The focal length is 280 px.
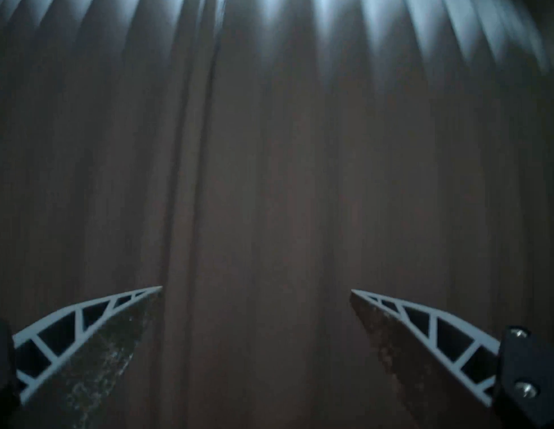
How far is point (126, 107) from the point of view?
88.5 cm

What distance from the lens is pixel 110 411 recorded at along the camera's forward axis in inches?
28.35

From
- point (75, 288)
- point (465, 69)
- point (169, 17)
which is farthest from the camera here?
point (465, 69)

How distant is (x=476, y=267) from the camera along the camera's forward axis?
3.109 feet

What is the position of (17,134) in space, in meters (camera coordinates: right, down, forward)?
(-0.937, -0.294, 0.815)

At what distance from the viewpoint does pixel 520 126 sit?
1.083 meters

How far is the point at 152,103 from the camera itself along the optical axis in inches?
35.82

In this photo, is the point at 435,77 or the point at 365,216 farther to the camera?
the point at 435,77

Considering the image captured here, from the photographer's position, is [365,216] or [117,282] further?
[365,216]

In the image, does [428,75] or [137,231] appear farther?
[428,75]

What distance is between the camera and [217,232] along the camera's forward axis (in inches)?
33.56

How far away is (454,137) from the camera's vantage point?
3.382 ft

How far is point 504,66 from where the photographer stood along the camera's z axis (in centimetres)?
113.9

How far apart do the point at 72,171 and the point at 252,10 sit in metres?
0.919

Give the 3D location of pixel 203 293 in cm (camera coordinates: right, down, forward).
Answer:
(-22.0, 24.2, 81.3)

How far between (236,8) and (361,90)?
58.8 cm

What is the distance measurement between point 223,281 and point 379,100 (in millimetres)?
892

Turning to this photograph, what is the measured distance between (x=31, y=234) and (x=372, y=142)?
4.032ft

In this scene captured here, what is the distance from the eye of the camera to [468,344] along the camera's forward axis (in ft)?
0.217

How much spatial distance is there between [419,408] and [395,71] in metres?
1.272

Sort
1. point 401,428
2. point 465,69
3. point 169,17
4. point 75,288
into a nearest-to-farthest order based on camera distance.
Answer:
point 75,288
point 401,428
point 169,17
point 465,69

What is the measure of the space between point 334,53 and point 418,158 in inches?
20.79

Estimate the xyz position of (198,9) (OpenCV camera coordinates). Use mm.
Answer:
(-295, -801, 967)
